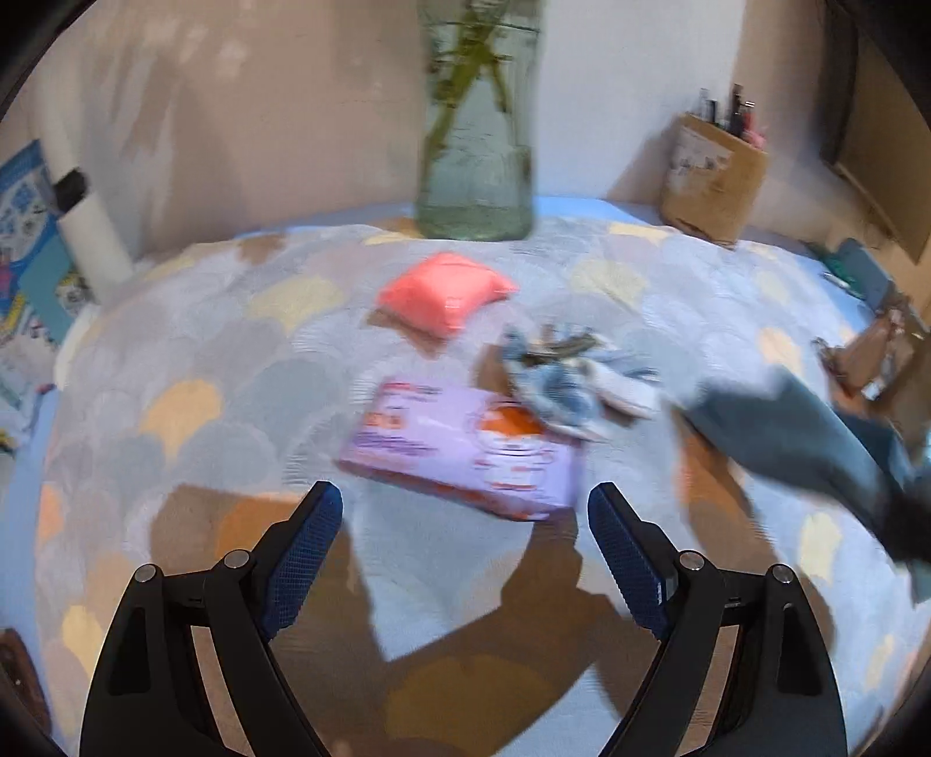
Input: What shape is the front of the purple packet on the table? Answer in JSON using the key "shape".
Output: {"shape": "rectangular"}
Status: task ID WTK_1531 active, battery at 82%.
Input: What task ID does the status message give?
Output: WTK_1531
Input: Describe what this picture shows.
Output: A gripper with two black jaws reaches over a table with a patterned cloth, where several small items lie in front of a glass vessel holding green stems.
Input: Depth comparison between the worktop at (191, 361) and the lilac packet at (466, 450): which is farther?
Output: The worktop
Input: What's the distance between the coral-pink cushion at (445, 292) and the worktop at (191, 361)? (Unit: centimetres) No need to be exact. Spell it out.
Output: Fifteen centimetres
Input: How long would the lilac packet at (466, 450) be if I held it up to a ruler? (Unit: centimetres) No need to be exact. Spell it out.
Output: Eight centimetres
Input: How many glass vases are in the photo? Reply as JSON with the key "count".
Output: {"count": 1}
